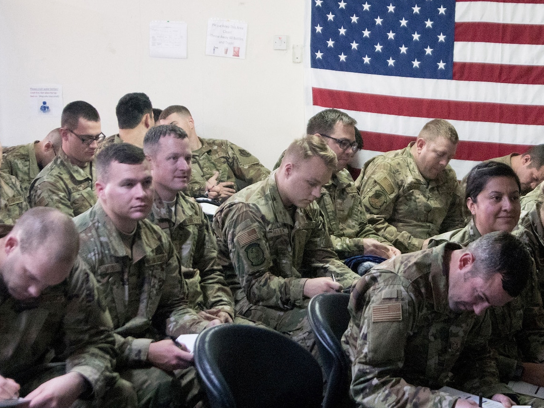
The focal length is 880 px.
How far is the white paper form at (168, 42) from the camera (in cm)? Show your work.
Opposite edges: (149, 39), (187, 39)
True span ~ 28.1 cm
Span in pixels = 187 - 149 = 38 px
Depth = focal length * true span / span in pixels = 880 * 28.1 / 38 = 650.7 cm
